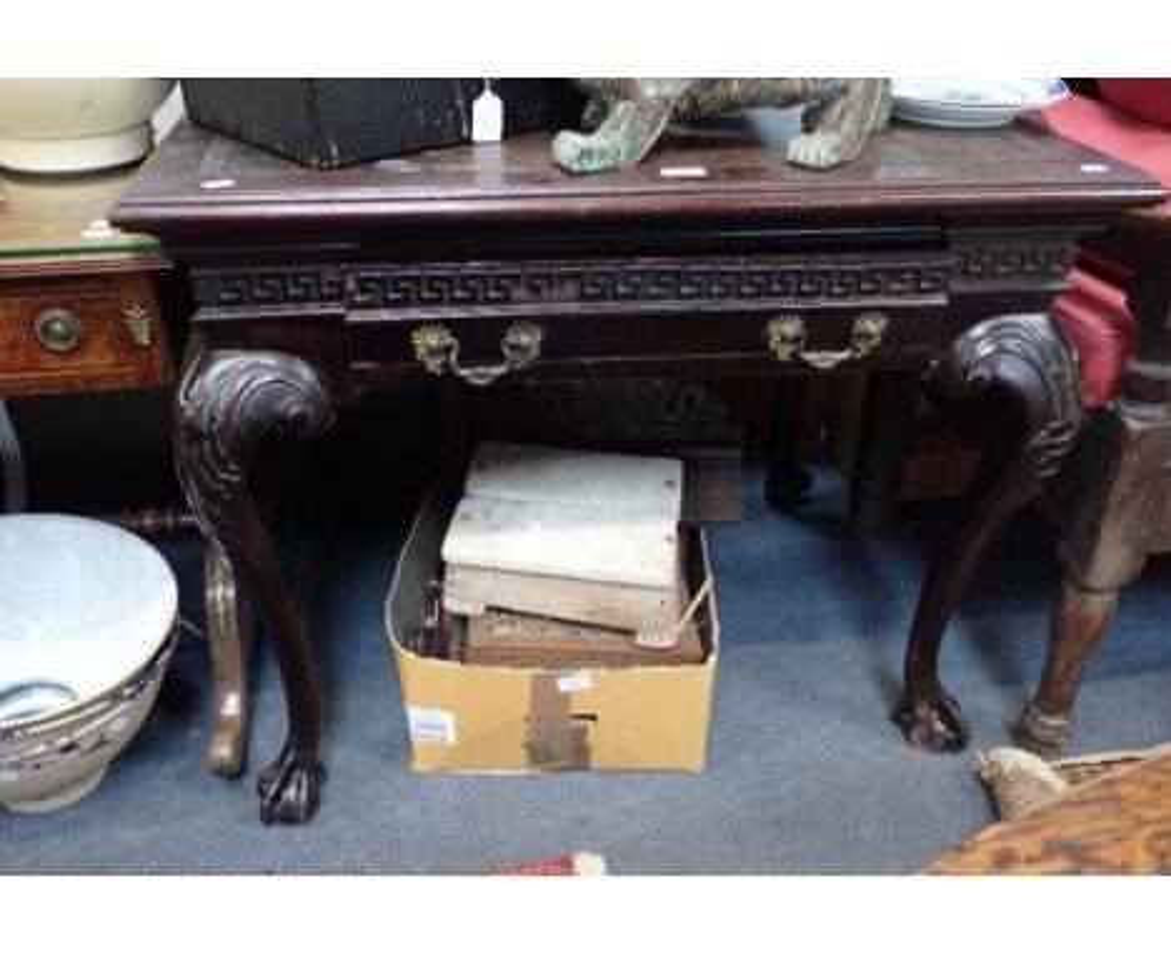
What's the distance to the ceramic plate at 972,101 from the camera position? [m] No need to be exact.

roughly 1.59 metres

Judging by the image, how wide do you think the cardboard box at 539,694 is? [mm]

roughly 327 millimetres

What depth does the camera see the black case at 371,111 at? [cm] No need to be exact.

roughly 144 centimetres

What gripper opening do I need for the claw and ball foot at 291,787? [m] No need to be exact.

roughly 0.07 metres

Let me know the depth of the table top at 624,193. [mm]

roughly 1407 millimetres

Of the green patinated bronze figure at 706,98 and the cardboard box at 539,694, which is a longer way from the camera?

the cardboard box

